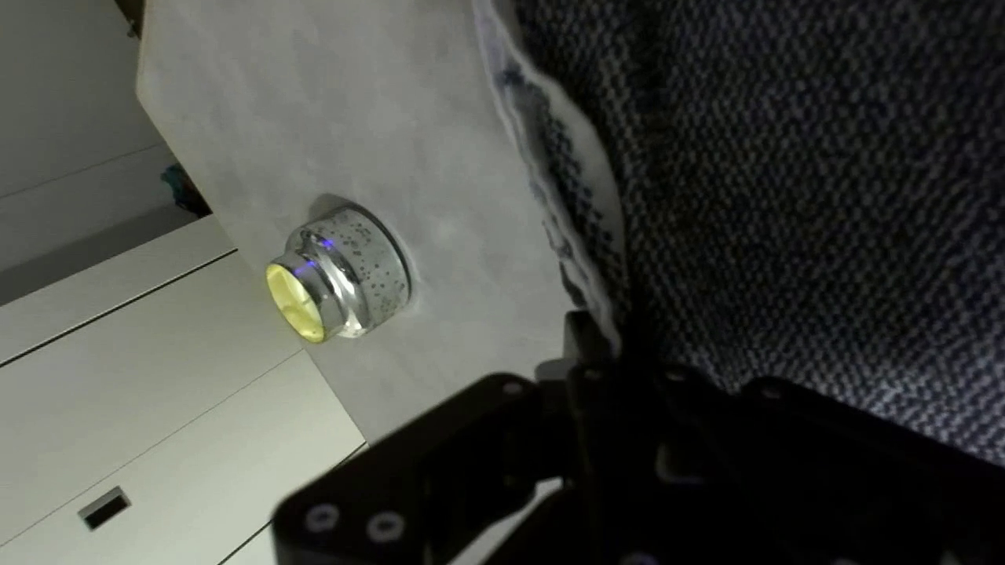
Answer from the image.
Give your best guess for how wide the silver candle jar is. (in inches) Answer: Around 3.5 inches.
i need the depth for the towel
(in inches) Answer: Around 6.0 inches.
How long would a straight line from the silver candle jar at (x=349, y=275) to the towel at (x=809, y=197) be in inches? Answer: Around 10.3 inches.
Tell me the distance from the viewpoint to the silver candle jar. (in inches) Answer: Around 13.7 inches.
